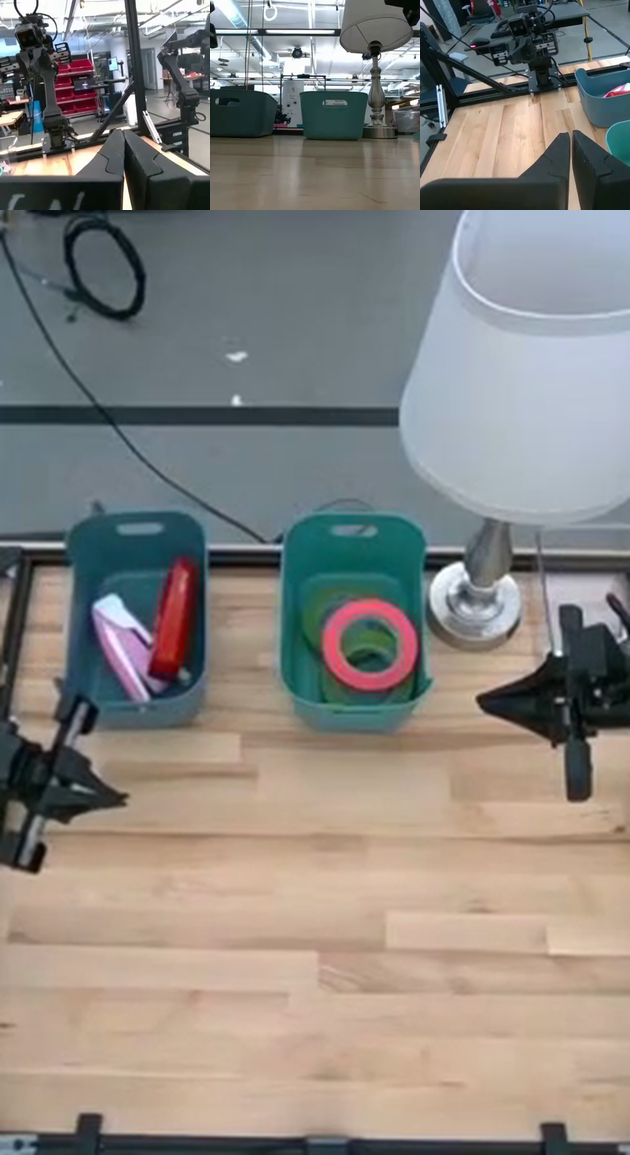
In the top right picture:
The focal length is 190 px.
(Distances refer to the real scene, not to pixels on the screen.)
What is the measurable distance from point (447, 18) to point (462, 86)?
3.497 meters

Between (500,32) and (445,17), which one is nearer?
(500,32)

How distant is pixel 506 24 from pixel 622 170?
563 millimetres

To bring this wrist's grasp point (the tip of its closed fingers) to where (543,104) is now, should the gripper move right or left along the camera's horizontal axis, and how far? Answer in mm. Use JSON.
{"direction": "right", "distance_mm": 40}

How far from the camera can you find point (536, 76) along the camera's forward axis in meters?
0.714

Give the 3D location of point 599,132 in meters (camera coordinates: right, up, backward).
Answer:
(0.206, -0.077, -0.499)

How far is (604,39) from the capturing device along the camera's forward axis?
3.346 metres

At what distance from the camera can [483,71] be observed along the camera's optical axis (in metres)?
3.186

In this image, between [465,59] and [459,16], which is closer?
[465,59]

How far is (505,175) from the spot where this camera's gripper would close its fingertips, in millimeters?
399

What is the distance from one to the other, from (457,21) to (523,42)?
17.003 feet

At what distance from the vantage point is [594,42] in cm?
333.3

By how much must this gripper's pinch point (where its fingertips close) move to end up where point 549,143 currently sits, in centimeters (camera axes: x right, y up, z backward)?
(4.1, -8.7, -40.7)

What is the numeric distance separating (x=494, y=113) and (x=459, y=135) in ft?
0.428

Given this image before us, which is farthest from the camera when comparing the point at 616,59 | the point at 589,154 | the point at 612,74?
the point at 616,59

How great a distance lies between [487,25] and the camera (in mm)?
1606

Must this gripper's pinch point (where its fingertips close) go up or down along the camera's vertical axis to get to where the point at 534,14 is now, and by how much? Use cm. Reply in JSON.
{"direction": "up", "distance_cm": 27.0}

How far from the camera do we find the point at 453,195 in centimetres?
3.7

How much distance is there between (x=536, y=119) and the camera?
2.006ft

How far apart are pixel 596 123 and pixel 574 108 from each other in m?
0.116

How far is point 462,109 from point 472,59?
321.6 cm

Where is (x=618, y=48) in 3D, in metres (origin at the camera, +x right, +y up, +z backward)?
(1.531, 0.925, -2.900)

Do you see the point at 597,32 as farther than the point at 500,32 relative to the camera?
Yes

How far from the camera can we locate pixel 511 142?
55.4cm

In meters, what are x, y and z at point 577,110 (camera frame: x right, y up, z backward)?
(0.172, -0.018, -0.598)

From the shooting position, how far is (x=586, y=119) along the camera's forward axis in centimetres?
55.5

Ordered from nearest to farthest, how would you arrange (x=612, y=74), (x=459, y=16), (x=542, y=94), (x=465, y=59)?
1. (x=612, y=74)
2. (x=542, y=94)
3. (x=465, y=59)
4. (x=459, y=16)
